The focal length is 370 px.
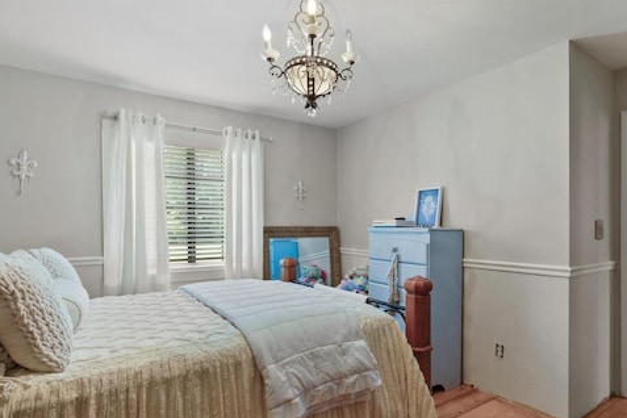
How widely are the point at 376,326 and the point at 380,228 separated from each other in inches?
53.7

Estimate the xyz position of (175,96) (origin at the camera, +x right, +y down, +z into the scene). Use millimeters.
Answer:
(-1222, -1006, 3439)

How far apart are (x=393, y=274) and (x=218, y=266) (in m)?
1.74

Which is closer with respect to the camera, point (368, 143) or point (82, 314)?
point (82, 314)

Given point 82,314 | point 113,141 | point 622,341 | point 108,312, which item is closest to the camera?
point 82,314

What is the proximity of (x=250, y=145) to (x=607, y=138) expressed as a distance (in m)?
3.03

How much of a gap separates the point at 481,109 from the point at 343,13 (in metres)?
1.37

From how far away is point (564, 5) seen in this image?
6.08ft

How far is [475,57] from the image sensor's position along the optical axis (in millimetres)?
2478

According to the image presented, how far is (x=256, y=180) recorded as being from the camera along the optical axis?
3.76 meters

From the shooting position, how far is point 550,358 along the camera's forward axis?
2.25 meters

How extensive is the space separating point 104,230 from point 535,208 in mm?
3294

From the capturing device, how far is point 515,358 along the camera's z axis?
2451 mm

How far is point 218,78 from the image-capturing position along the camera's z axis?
2.97m

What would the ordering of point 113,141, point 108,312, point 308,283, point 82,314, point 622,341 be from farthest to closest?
point 308,283 → point 113,141 → point 622,341 → point 108,312 → point 82,314

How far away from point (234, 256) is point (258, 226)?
374mm

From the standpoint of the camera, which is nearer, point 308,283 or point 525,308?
point 525,308

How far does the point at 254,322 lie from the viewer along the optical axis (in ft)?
5.23

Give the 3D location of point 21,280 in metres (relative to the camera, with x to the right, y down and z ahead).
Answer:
(-0.93, 0.23, 1.26)

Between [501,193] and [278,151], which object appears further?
[278,151]

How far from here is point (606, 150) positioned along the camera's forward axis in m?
2.46

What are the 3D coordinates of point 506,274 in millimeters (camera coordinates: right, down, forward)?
(1412, 475, 2533)

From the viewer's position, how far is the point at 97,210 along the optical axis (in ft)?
10.3
